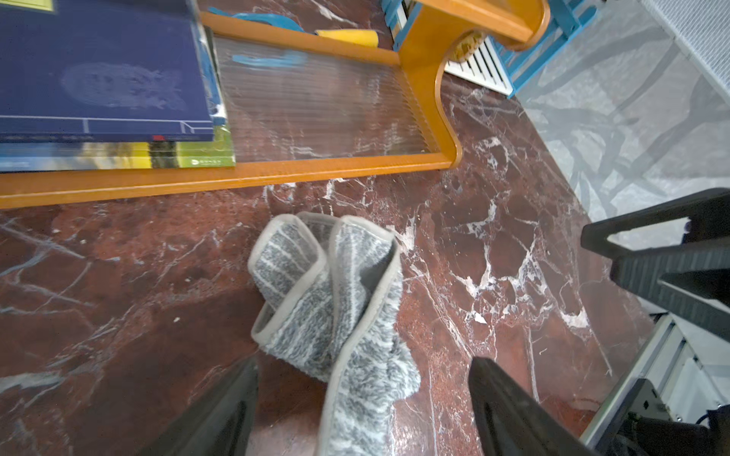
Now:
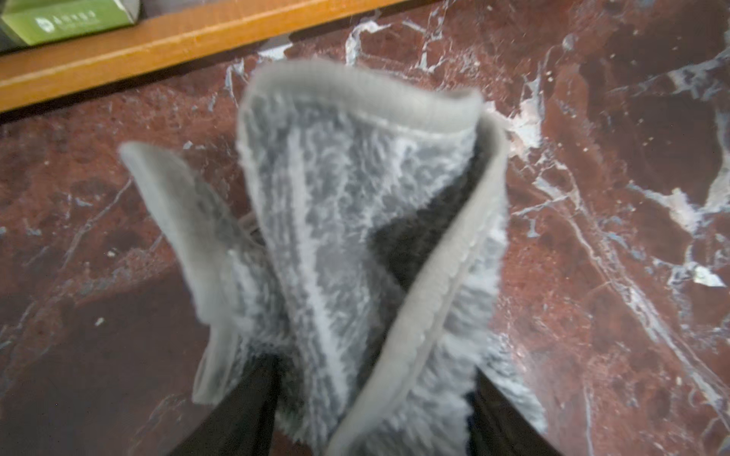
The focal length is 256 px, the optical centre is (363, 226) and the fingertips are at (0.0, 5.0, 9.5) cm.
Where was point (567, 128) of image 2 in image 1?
[425, 242]
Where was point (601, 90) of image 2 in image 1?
[440, 227]
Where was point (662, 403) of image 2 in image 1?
[461, 376]
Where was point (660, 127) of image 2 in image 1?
[463, 247]
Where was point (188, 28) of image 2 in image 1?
[261, 174]
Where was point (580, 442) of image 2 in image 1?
[427, 395]
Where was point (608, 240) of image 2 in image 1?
[441, 297]
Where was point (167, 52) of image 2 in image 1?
[248, 182]
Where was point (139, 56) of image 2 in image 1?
[234, 182]
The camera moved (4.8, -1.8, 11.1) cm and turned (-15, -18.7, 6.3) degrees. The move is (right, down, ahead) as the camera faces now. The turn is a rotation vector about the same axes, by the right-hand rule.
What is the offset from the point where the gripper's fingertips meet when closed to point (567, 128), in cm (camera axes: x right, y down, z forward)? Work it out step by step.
In image 1: (425, 242)
Lens distortion: small
Without the rotation = (425, 242) rotated by (15, 18.7, -6.3) degrees = (526, 158)
Disparity in x = 526 - 567 = -41 px
Pixels from centre = 526 - 363 = 163 px
Depth = (focal length · move right - pixels from centre · move ahead) / disparity = (256 · 4.8 - 163 · 11.1) / (-41) = (1228.8 - 1809.3) / (-41) = -580.5 / (-41) = 14.2 cm
Right of the camera ≈ 11.4 cm
Down from the camera ≈ -5.1 cm
Offset = (right, down, depth) - fingertips = (11.4, -5.1, 14.2) - (0.0, 5.0, 9.5) = (11.4, -10.1, 4.7) cm
Is that point where the fingertips would close? no
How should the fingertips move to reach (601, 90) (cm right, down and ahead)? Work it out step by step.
In image 1: (440, 227)
Lens distortion: small
Without the rotation = (440, 227) rotated by (15, 18.7, -6.3) degrees = (547, 136)
Disparity in x = 547 - 601 = -54 px
Pixels from centre = 547 - 363 = 184 px
Depth = (focal length · move right - pixels from centre · move ahead) / disparity = (256 · 4.8 - 184 · 11.1) / (-54) = (1228.8 - 2042.4) / (-54) = -813.6 / (-54) = 15.1 cm
Right of the camera ≈ 14.1 cm
Down from the camera ≈ -7.5 cm
Offset = (right, down, depth) - fingertips = (14.1, -7.5, 15.1) - (0.0, 5.0, 9.5) = (14.1, -12.5, 5.6) cm
Is that point where the fingertips would close? no
